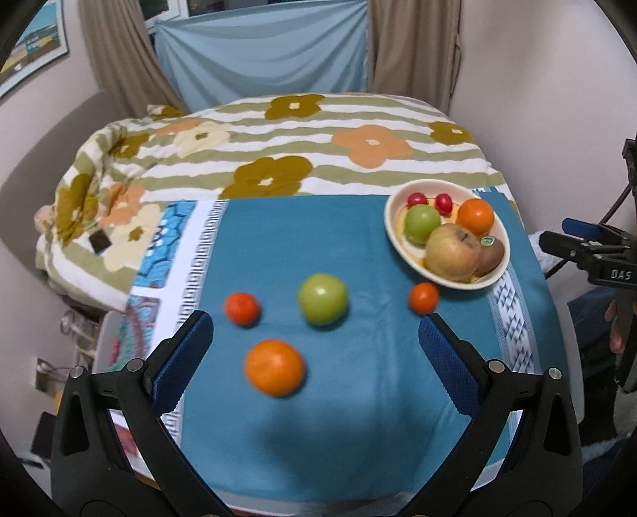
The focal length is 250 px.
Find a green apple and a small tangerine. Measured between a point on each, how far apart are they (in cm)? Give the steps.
Green apple: pixel (322, 298), depth ≈ 24.4 cm
Small tangerine: pixel (241, 308), depth ≈ 25.7 cm
Difference in the image plane ≈ 9.0 cm
Depth difference = 25.7 − 24.4 = 1.3 cm
Total distance = √(difference in the image plane² + depth difference²) = √(9.0² + 1.3²) = 9.1 cm
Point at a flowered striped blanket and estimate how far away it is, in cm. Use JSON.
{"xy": [278, 158], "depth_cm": 77.9}
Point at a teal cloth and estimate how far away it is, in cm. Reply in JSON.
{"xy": [358, 417], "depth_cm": 20.4}
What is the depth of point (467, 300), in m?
0.275
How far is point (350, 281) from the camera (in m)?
0.304
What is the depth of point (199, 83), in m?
1.204
